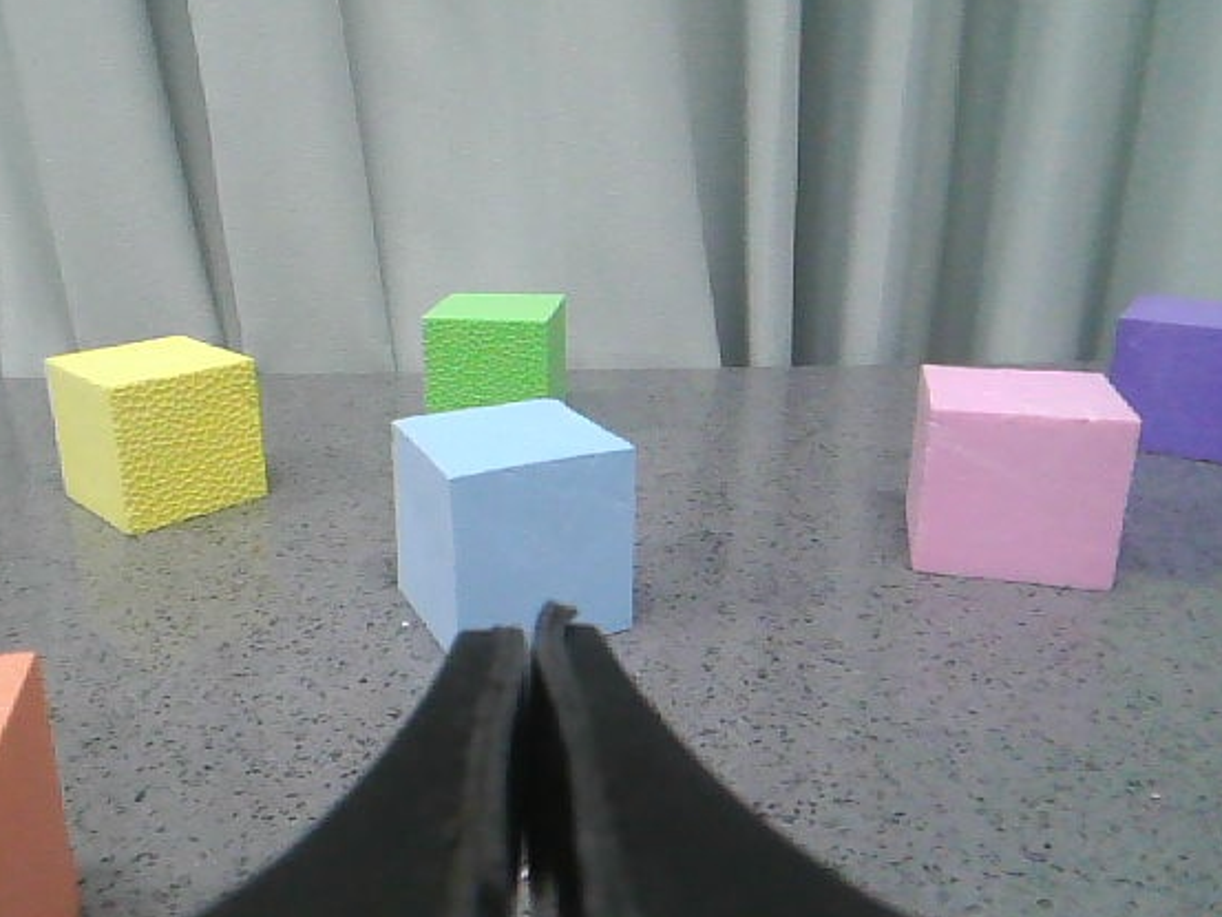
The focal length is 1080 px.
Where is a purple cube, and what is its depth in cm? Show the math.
Position in the image: (1170, 372)
Edge pixels: (1170, 297), (1170, 454)
Span in pixels = 454 − 297 = 157 px
Physical span ≈ 7.4 cm
Distance = focal length × physical span ÷ span in pixels = 1080 × 7.4 ÷ 157 = 50.9 cm
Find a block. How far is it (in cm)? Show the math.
Position in the image: (157, 418)
Edge pixels: (60, 450), (259, 417)
Span in pixels = √((259 − 60)² + (450 − 417)²) = 202 px
Physical span ≈ 8.2 cm
Distance = focal length × physical span ÷ span in pixels = 1080 × 8.2 ÷ 202 = 43.8 cm
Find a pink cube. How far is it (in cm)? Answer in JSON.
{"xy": [1022, 451], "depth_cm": 35.5}
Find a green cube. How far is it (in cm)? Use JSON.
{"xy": [496, 350], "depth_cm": 50.7}
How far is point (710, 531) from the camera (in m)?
0.41
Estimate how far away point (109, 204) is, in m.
0.61
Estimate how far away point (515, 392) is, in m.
0.51
